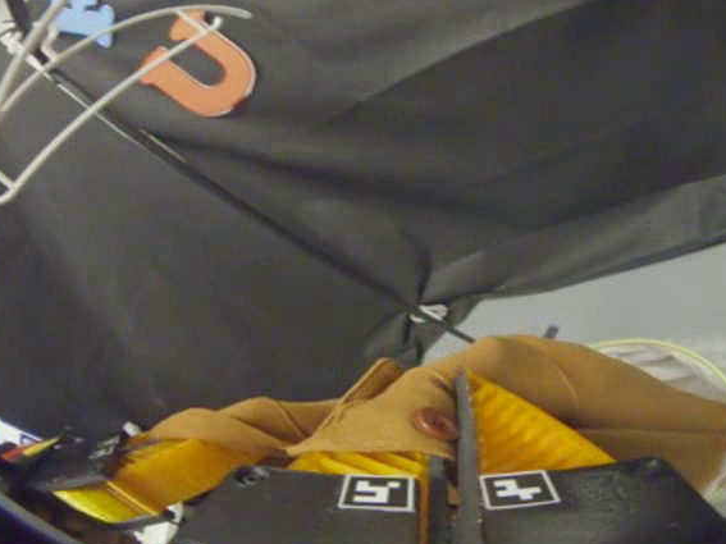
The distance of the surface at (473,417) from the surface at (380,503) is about 5.3 centimeters.
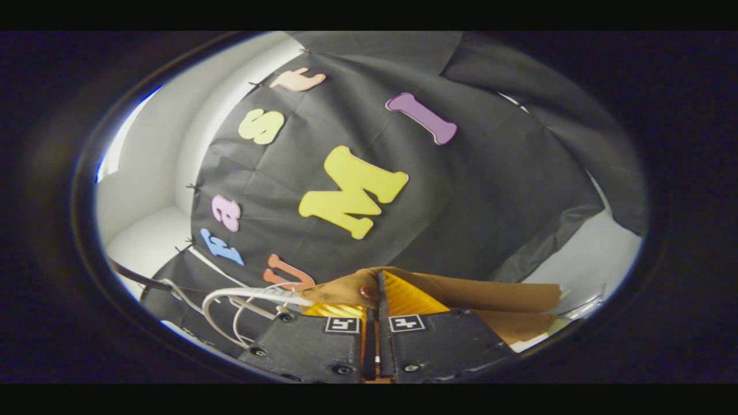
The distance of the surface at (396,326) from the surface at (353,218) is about 76.8 centimeters.
